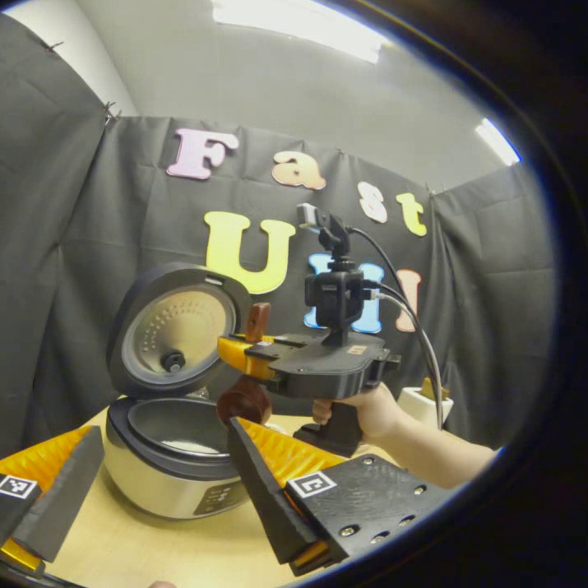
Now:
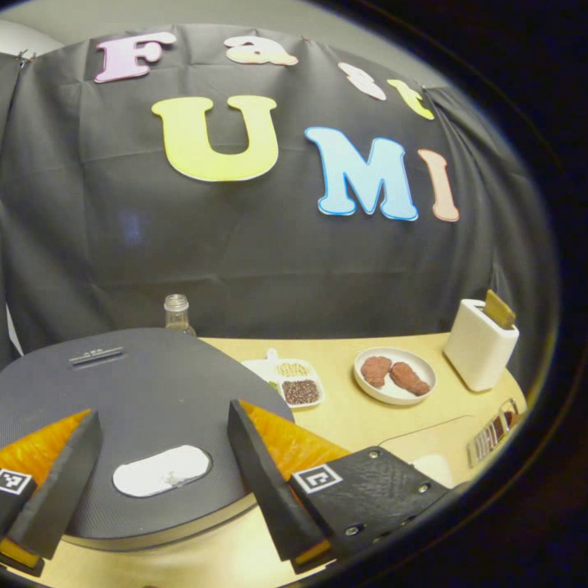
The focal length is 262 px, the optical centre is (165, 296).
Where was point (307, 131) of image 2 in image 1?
[311, 257]
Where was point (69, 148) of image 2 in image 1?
[133, 232]
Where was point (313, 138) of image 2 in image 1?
[314, 264]
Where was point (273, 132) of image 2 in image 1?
[286, 257]
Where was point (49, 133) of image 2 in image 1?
[120, 213]
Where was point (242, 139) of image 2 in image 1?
[262, 260]
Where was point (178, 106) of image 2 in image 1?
[224, 220]
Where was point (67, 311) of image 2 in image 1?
[89, 363]
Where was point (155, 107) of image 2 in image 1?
[206, 216]
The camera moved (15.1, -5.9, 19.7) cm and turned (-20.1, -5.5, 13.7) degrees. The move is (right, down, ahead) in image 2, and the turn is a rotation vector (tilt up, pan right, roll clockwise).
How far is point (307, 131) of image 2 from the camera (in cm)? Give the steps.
Match in image 1: (311, 257)
Lens distortion: too large to triangulate
Estimated depth ~ 51.2 cm
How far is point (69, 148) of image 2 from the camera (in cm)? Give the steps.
Match in image 1: (133, 232)
Lens distortion: too large to triangulate
Estimated depth ~ 63.0 cm
